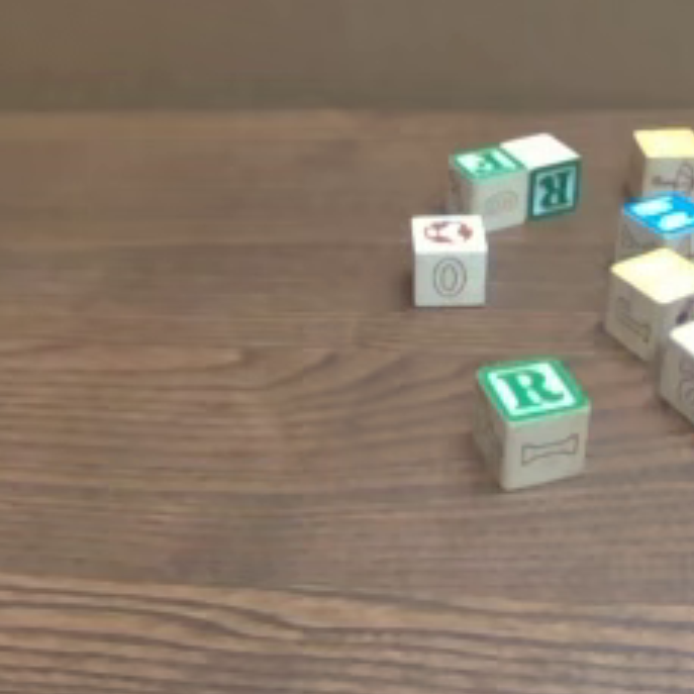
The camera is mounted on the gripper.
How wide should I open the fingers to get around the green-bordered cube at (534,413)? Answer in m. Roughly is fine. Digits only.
0.04

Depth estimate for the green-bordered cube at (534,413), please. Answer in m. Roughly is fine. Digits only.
0.32

